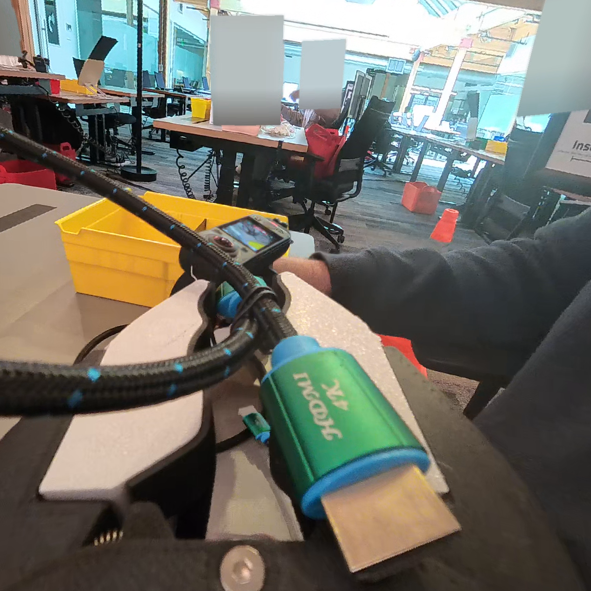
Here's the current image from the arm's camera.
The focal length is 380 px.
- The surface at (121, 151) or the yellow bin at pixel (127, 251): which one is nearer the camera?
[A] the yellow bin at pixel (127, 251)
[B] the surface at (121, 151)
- [A]
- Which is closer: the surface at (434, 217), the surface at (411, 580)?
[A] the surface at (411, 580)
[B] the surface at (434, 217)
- [A]
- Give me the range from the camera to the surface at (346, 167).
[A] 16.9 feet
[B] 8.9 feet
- [B]
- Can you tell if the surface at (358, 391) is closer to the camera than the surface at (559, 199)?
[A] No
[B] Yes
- [B]
